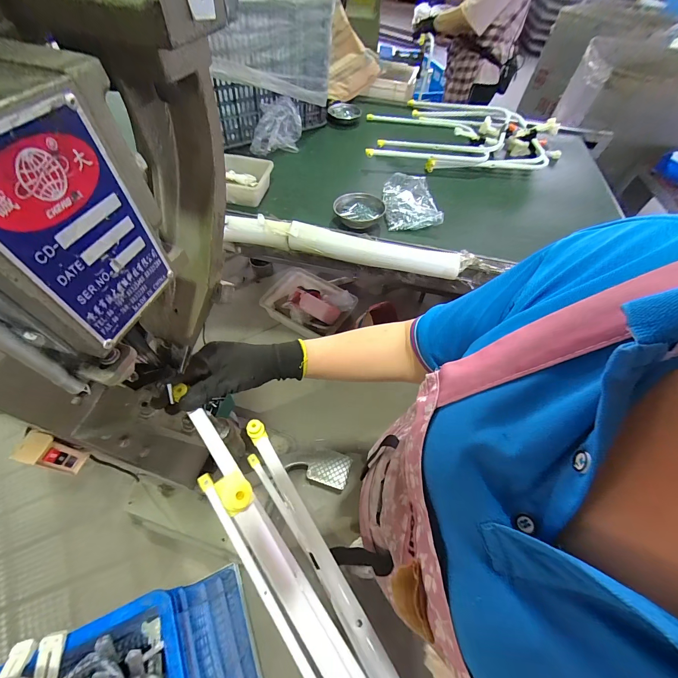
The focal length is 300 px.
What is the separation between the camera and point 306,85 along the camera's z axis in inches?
45.71

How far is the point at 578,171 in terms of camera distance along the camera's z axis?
126.8 cm

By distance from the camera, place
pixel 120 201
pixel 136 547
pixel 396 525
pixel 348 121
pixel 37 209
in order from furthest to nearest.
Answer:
pixel 348 121, pixel 136 547, pixel 396 525, pixel 120 201, pixel 37 209

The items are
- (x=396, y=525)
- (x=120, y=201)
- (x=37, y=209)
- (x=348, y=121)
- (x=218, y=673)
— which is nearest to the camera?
(x=37, y=209)

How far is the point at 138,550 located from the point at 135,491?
0.687 ft

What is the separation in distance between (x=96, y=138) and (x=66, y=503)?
1662 millimetres

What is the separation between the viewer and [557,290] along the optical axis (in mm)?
214

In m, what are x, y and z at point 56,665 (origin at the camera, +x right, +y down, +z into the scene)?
(-0.465, 0.537, 0.493)

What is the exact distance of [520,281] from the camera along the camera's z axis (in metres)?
0.257

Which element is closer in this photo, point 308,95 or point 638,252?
point 638,252

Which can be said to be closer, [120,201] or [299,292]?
[120,201]

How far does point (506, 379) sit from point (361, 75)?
1.999 m

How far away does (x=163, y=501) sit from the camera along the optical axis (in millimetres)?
1169

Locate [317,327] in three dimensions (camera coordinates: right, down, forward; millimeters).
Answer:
(-122, -65, 1713)

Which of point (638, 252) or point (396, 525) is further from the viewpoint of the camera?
point (396, 525)

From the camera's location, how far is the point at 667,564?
5.14 inches

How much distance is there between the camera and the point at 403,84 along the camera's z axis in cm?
169.0

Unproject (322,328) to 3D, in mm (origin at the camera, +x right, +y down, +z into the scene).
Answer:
(-93, -61, 1718)

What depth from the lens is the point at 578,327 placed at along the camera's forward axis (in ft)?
0.616

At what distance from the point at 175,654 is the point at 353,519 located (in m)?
0.775

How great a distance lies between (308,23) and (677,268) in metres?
1.318

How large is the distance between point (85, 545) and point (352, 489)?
1031 millimetres

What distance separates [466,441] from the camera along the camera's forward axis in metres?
0.202
